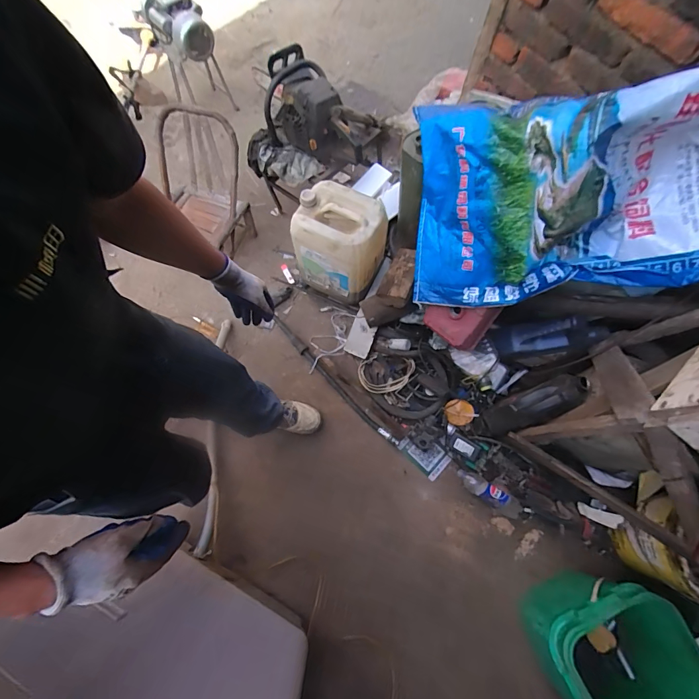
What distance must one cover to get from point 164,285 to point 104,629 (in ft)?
4.06

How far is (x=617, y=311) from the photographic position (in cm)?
100.1

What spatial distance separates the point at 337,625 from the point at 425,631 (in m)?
0.27

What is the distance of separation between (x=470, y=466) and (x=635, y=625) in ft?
2.10

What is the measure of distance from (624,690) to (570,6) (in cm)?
171.0

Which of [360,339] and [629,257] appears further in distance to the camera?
[360,339]

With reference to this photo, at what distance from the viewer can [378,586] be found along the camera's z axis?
1.17 m

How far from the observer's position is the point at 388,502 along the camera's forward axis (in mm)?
1252

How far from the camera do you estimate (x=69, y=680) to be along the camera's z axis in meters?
0.57

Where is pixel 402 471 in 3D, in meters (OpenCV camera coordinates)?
(0.181, 0.419, 1.276)

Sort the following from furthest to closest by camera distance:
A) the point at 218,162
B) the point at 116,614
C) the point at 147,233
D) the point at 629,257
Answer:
the point at 218,162 > the point at 629,257 > the point at 116,614 > the point at 147,233

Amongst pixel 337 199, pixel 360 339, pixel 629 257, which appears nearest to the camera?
pixel 629 257

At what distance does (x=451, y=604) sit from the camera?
3.760 feet

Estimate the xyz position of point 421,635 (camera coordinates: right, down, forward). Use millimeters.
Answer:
(217, 854, 1112)

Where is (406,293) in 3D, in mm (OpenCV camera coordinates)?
(181, -179, 1189)

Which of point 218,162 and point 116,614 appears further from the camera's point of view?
point 218,162

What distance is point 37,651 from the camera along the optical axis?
0.58 m

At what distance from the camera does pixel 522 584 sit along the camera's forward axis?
46.10 inches

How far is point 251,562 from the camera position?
3.827 feet

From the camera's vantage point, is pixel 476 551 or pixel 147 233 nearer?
pixel 147 233

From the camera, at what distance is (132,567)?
0.41 m

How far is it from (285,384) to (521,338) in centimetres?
81.5

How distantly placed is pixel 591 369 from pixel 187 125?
5.617ft
